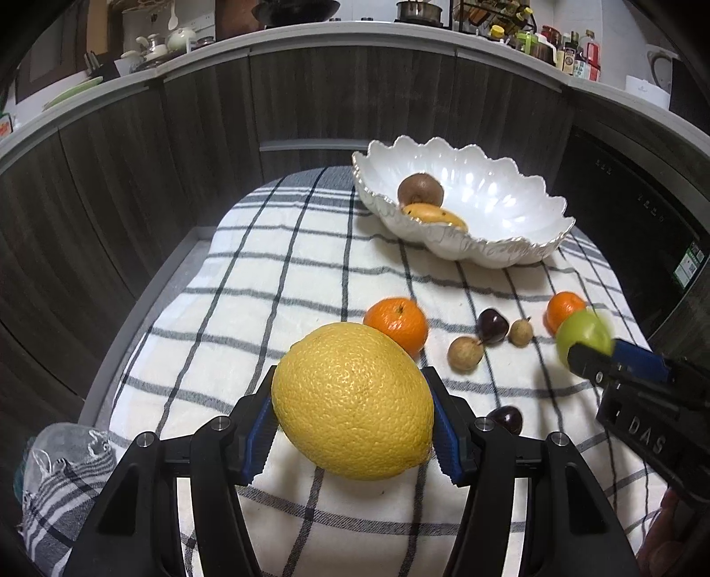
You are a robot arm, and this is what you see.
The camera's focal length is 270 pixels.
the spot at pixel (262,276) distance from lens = 25.7 centimetres
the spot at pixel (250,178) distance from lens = 85.8 centimetres
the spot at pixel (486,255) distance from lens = 22.1 centimetres
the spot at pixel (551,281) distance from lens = 26.3 centimetres
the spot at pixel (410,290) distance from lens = 24.7 centimetres
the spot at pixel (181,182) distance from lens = 86.5 centimetres
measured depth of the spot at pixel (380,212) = 25.0 centimetres
